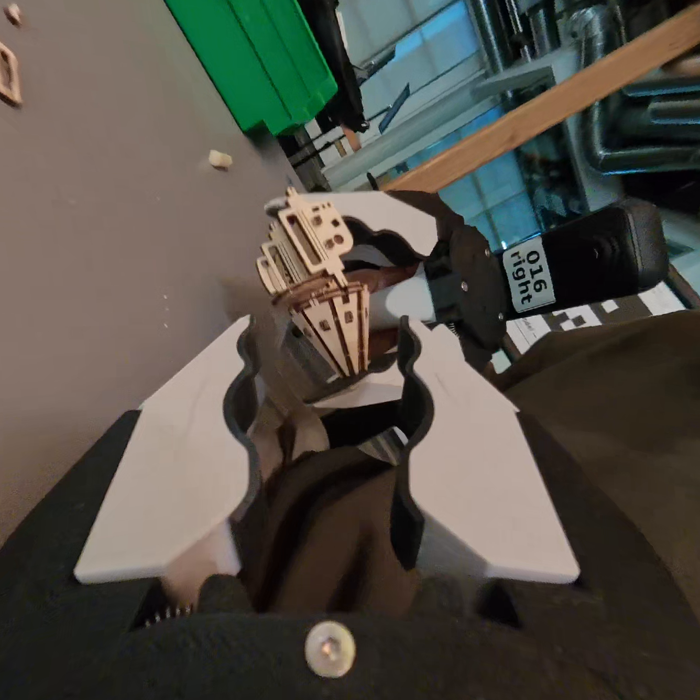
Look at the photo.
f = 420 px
Depth of pixel x=414, y=186 from the viewer? (Unit: millimetres) Number only.

2782

How far away does pixel x=622, y=408 sit from the point where this was shot? (Unit: millimetres) Number only.

307

Pixel x=99, y=100 or pixel x=99, y=383, farther from camera?

pixel x=99, y=100

please estimate depth for pixel x=378, y=282
(Unit: millimetres) Number only.

263

